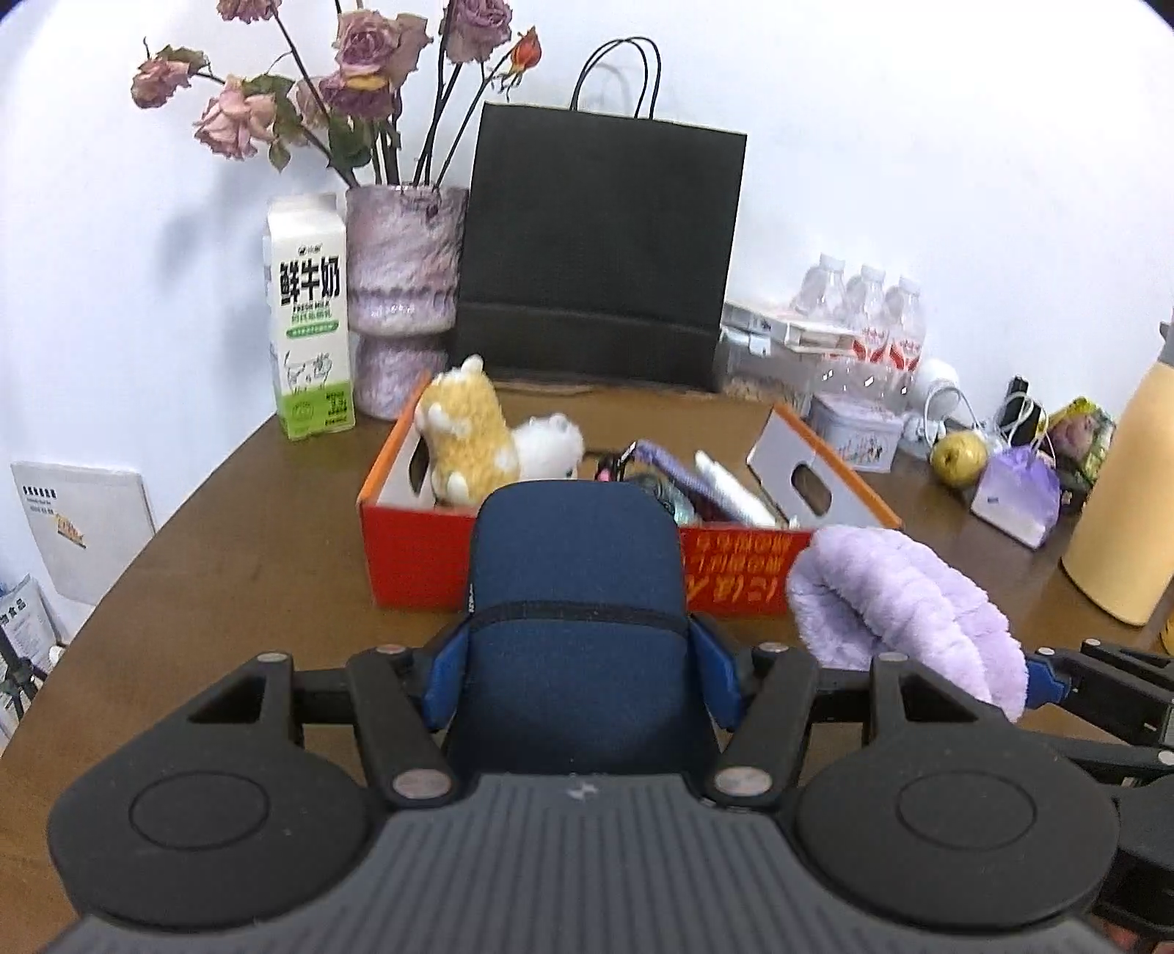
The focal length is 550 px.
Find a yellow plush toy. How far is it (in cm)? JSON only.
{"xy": [458, 412], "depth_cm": 35.8}
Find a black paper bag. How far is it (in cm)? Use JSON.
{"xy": [601, 223], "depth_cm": 46.4}
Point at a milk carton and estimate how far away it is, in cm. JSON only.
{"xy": [303, 230], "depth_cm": 40.2}
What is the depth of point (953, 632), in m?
0.14
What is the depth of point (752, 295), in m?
0.61
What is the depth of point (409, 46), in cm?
30.3
